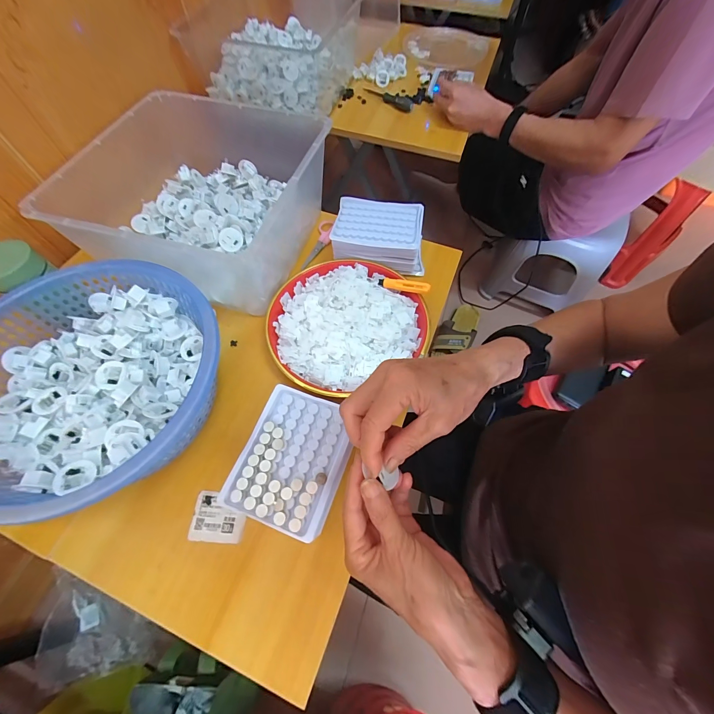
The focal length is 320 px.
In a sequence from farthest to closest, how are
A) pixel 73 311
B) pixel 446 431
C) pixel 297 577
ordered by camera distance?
pixel 73 311
pixel 297 577
pixel 446 431

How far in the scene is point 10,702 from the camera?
658 millimetres

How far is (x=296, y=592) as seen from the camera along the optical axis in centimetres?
31.7

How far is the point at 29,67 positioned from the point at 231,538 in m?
0.666

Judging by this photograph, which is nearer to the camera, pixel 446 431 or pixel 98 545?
pixel 446 431

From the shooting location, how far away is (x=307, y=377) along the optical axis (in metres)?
0.405

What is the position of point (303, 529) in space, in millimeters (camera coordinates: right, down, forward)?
(-49, 156, 289)

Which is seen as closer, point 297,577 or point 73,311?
point 297,577

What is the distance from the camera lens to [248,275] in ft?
1.412

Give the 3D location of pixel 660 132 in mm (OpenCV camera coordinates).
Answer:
(545, -403, 575)

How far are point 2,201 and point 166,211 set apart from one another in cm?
20.8

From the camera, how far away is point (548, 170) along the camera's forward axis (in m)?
0.682

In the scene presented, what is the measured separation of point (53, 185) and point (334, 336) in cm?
39.2

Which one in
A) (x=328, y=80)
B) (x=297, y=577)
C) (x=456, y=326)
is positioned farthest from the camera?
(x=456, y=326)

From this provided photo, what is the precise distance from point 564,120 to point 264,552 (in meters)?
0.857

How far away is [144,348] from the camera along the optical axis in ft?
1.276

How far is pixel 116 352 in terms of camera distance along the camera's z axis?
37.3 cm

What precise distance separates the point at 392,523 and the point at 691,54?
759 millimetres

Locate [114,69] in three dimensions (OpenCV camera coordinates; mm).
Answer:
(-422, -500, 557)

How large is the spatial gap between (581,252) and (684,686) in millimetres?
946

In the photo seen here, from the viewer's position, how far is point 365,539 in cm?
24.1

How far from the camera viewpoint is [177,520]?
0.350m

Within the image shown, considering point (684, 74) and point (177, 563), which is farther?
point (684, 74)
